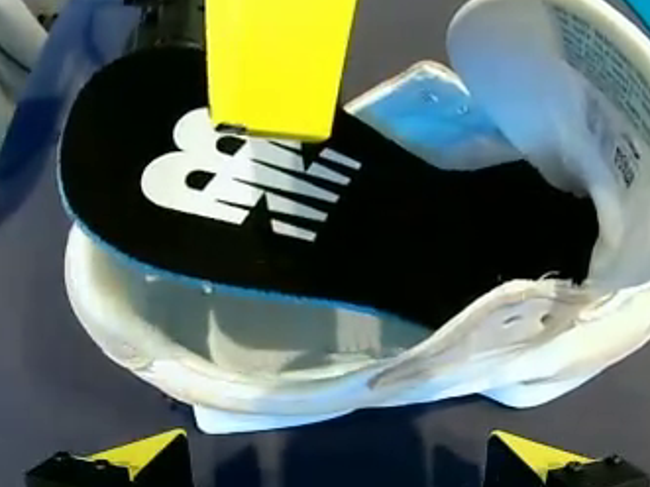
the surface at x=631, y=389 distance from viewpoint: 0.171 meters
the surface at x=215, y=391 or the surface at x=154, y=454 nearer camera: the surface at x=154, y=454
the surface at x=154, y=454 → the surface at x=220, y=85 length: 0.082 meters
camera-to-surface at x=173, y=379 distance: 0.104 meters
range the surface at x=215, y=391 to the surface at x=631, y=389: 0.213 meters
